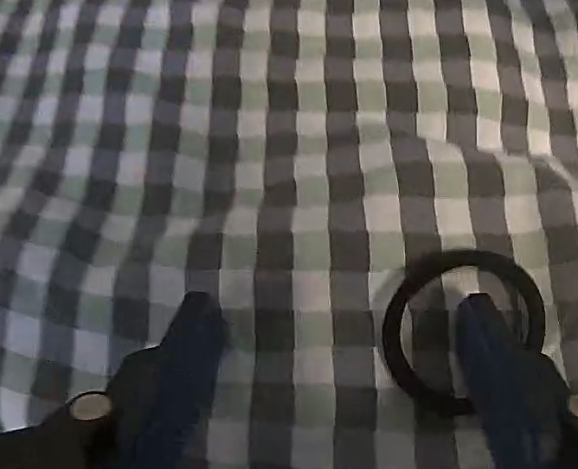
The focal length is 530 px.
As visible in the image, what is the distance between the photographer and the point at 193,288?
0.134 m

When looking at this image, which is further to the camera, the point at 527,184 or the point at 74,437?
the point at 527,184

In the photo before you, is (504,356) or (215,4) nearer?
(504,356)

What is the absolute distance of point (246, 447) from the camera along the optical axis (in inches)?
4.43

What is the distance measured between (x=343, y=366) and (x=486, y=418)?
39 millimetres

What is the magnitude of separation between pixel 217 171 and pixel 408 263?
6.2cm

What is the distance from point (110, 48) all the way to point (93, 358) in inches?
4.22

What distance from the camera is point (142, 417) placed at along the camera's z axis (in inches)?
3.04

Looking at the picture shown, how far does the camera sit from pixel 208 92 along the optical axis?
6.50 inches

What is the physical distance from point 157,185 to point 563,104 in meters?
0.132

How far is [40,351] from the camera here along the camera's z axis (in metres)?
0.125

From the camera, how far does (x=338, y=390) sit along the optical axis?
117 millimetres

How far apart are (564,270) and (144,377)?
9.9cm

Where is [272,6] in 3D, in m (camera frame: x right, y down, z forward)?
(-0.007, -0.080, 0.177)

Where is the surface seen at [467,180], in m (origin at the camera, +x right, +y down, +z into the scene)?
(0.048, -0.014, 0.137)

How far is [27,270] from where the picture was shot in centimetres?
13.4

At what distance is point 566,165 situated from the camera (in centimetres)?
14.7

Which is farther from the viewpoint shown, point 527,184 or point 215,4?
point 215,4

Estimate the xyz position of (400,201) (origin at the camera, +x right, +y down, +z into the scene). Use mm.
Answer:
(29, -8, 137)

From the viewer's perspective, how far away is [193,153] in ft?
0.517

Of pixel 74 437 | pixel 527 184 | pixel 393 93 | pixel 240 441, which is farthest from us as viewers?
pixel 393 93

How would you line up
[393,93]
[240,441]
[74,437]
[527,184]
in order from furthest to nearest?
[393,93], [527,184], [240,441], [74,437]

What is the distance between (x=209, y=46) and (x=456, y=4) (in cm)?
8.7
